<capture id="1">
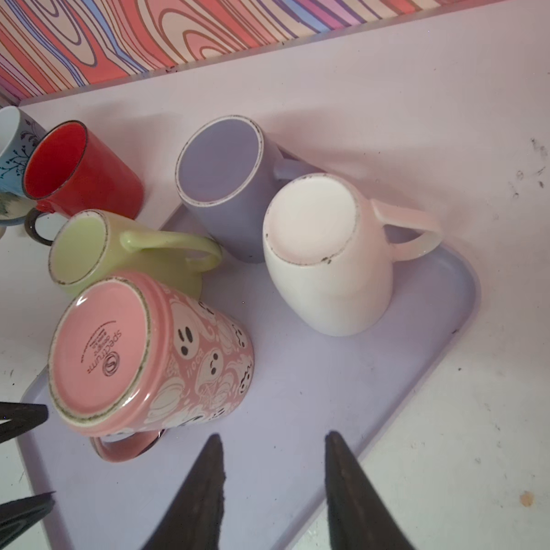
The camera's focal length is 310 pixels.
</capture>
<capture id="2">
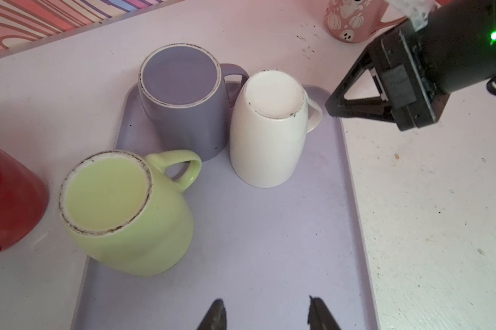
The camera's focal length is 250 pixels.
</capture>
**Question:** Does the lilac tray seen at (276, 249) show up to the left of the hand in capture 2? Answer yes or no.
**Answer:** No

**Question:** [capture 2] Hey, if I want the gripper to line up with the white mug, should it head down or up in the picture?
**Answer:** Up

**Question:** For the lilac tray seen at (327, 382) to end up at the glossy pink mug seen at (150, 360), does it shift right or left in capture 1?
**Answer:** Left

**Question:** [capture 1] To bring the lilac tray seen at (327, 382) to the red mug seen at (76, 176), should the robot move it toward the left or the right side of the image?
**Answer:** Left

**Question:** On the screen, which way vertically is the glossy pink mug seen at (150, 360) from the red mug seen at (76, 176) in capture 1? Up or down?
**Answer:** Down

